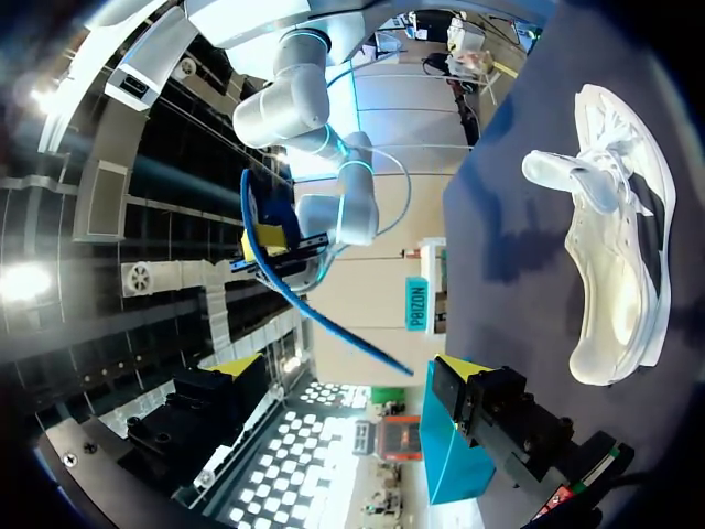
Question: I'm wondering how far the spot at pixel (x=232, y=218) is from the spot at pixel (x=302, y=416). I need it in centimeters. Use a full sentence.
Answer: The distance from the spot at pixel (x=302, y=416) to the spot at pixel (x=232, y=218) is 577.7 centimeters.

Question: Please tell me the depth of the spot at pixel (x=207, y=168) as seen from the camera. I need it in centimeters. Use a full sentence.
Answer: The distance between the lens and the spot at pixel (x=207, y=168) is 406.4 centimeters.

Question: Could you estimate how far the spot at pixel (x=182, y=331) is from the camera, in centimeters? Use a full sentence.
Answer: The distance between the lens and the spot at pixel (x=182, y=331) is 375.1 centimeters.

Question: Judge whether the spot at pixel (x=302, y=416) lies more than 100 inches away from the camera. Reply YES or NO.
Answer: YES.

